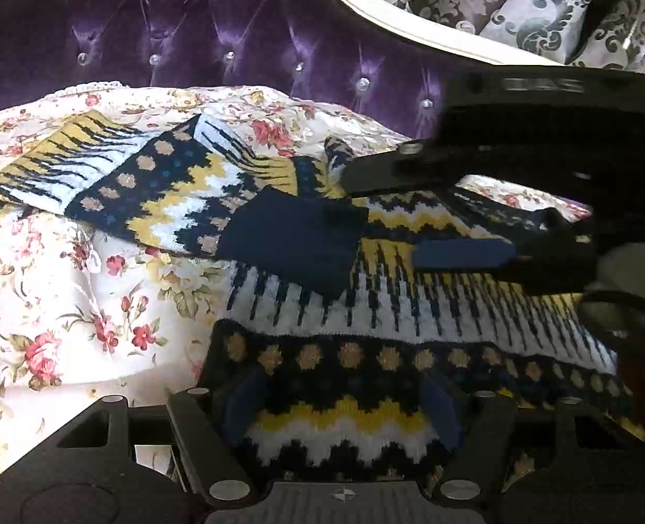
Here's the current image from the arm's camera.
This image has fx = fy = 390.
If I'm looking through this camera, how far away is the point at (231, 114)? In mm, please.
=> 374
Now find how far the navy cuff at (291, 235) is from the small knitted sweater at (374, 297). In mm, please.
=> 52
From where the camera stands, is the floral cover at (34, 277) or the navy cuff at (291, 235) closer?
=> floral cover
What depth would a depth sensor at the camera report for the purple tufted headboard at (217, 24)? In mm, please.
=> 437
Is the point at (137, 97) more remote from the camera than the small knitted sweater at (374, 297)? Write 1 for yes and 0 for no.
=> 1
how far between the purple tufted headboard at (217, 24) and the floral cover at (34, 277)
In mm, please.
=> 436
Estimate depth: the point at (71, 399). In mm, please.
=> 114
